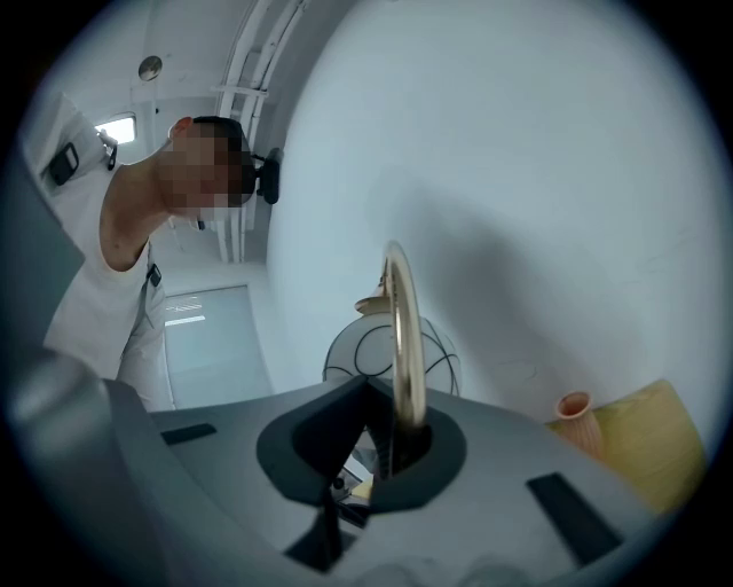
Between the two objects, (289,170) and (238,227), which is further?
(238,227)

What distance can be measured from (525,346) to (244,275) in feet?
8.736

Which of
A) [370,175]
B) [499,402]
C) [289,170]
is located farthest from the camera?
[289,170]

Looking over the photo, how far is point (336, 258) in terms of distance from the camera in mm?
658

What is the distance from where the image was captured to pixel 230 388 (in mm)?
1449

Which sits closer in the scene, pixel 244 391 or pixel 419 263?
pixel 419 263

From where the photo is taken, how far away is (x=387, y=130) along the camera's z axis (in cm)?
36.9

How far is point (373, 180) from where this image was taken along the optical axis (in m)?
0.443

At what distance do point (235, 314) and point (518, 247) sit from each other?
2463 millimetres

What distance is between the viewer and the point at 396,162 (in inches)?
14.66

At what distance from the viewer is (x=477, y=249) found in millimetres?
278

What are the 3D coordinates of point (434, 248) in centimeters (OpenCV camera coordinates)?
(14.1, -8.9, 34.4)

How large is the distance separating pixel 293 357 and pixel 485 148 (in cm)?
187.5

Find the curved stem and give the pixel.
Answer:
(402, 334)

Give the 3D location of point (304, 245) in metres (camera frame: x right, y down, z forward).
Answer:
(-0.357, -0.251, 0.919)

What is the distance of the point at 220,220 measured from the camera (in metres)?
1.454

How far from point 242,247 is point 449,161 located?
2422 mm

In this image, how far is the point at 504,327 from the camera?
25.5 cm
